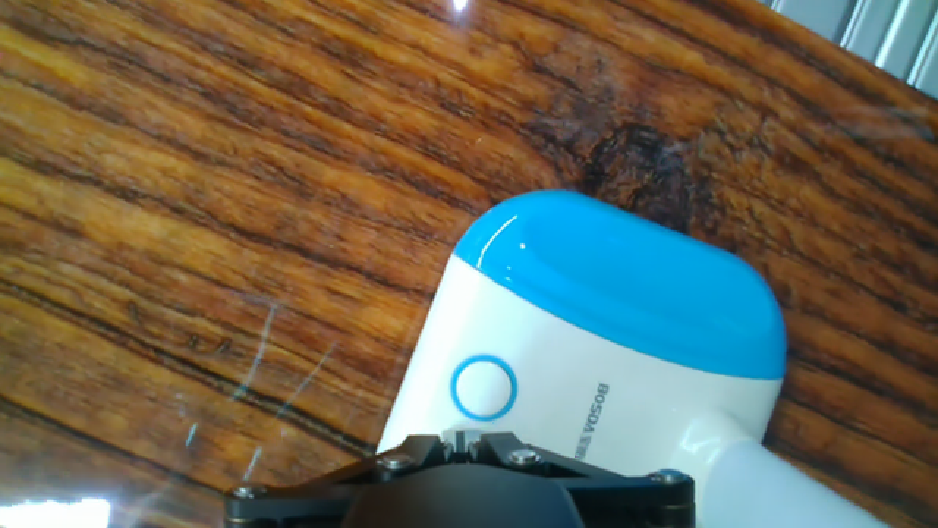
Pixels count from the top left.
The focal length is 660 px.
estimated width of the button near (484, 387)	2.5 centimeters
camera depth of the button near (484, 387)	26.0 centimeters
